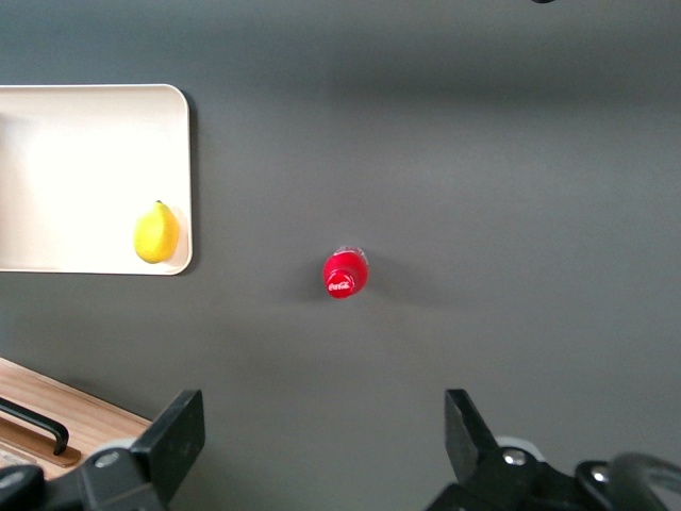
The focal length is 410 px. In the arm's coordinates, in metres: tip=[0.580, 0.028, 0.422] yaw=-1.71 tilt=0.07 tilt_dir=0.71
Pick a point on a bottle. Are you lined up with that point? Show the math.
Bottle: pixel (346, 268)
Going straight down, the gripper lands at: (350, 290)
Offset right in the image ~ -0.004 m
Offset up in the image ~ 0.020 m
Image right, in the arm's axes = (cos(yaw), sin(yaw)) = (cos(-1.71), sin(-1.71)) = (-0.139, -0.990)
Image up, in the arm's axes = (-sin(yaw), cos(yaw)) = (0.990, -0.139)
Move = offset right * image right + offset up * image up = -0.004 * (-0.139, -0.990) + 0.020 * (0.990, -0.139) = (0.020, 0.001) m
New position = tip + move = (0.580, 0.028) + (0.020, 0.001) = (0.600, 0.029) m
Length of the move = sqrt(0.020**2 + 0.001**2) = 0.02002 m
Lined up (within 0.02 m)? 0.02002 >= 0.02, so no
